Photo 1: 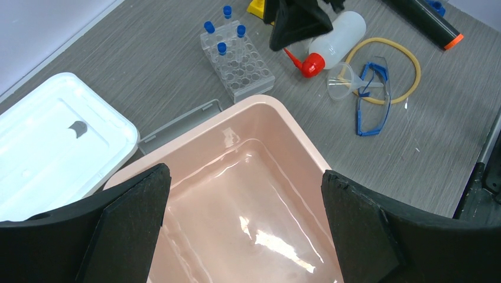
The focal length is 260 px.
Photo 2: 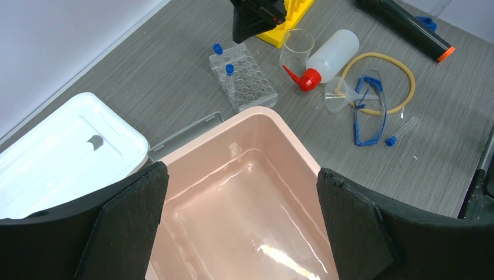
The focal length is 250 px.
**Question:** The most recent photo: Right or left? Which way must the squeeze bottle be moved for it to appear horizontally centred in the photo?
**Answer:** left

